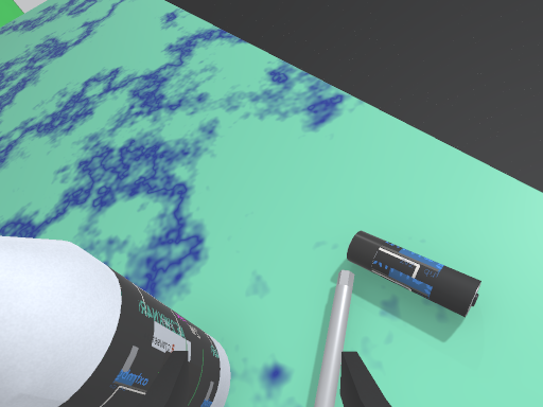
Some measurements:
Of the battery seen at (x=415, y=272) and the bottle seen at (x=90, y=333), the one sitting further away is the battery.
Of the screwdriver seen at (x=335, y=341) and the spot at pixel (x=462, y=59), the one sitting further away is the spot at pixel (x=462, y=59).
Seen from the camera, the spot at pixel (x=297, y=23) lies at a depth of 193.2 centimetres.
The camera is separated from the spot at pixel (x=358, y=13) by 179.3 centimetres.
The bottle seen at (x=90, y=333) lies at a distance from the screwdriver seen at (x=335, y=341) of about 12.3 centimetres.
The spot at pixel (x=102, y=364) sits 12.0 centimetres from the camera.
